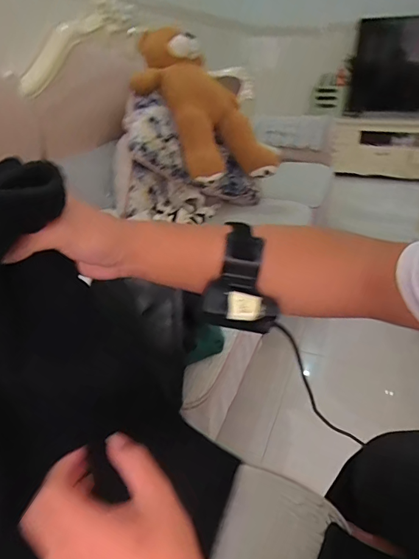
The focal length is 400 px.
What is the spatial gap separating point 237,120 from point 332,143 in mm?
1158

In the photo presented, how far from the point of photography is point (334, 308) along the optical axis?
1.289ft

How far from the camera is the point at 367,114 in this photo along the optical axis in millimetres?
2456

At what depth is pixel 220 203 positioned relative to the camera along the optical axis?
1.517 m

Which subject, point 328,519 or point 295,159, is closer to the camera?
point 328,519

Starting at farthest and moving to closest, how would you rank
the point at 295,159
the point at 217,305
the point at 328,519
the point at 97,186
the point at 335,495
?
the point at 295,159 > the point at 97,186 > the point at 335,495 > the point at 328,519 > the point at 217,305

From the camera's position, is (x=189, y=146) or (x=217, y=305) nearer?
(x=217, y=305)

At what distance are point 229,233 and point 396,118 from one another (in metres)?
2.384

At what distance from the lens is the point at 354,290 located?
14.96 inches

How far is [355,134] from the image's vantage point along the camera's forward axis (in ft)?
8.132

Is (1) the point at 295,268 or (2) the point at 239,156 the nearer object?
(1) the point at 295,268

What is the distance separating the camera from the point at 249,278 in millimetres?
374

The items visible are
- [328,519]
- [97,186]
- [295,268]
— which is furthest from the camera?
[97,186]

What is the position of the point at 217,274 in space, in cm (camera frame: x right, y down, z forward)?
(0.7, -0.5, 37.6)

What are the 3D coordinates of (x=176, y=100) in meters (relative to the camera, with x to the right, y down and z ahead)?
(-0.113, -0.613, 1.373)

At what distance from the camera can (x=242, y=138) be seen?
55.41 inches

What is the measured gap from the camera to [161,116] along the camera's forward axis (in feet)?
4.422

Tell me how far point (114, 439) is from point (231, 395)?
2.170 feet

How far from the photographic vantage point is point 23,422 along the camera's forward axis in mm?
365

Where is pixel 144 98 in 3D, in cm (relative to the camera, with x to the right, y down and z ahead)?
(-22.9, -63.3, 140.4)

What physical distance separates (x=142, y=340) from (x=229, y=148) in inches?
39.01

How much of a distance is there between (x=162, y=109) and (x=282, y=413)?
40.44 inches

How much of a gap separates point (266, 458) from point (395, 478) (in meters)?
0.475
